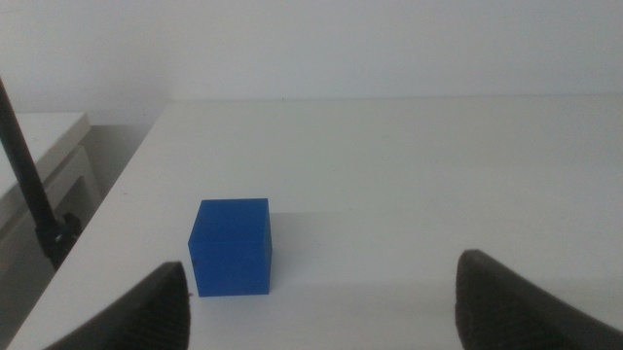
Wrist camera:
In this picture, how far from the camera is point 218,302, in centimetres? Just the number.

31.8

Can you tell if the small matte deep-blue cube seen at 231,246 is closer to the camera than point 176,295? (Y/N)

N

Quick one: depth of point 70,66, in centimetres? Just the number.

61.5

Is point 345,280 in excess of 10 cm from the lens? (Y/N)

Y

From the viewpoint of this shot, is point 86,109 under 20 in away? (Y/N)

N

